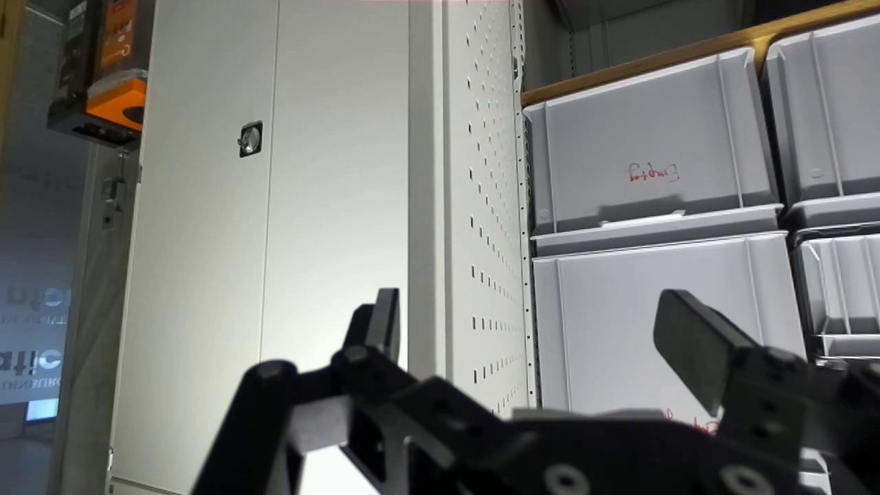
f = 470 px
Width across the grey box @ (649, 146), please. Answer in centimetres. I'd say 25.3cm.
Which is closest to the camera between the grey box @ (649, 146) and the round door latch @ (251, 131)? The grey box is closer.
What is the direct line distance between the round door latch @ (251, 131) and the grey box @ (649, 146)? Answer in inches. approx 40.3in
